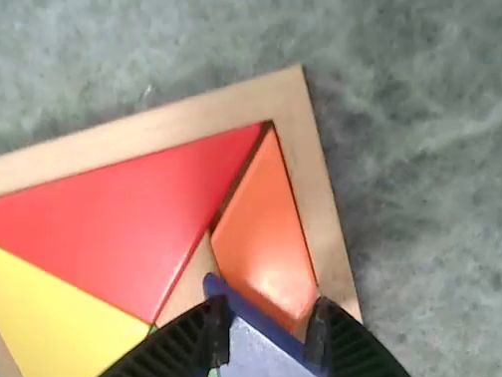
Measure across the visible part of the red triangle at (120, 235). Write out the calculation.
True span ≈ 4.7 cm
Opposite edges: (101, 168), (145, 322)
Span in pixels = √((145 − 101)² + (322 − 168)²) = 160 px
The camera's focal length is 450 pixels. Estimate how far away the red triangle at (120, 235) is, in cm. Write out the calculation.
Depth = focal length × true span ÷ span in pixels = 450 × 4.7 ÷ 160 = 13.2 cm
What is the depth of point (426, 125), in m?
0.116
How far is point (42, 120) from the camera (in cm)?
13.0
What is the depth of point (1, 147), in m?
0.136
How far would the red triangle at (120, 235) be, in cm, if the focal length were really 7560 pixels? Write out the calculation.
Depth = focal length × true span ÷ span in pixels = 7560 × 4.7 ÷ 160 = 222.1 cm
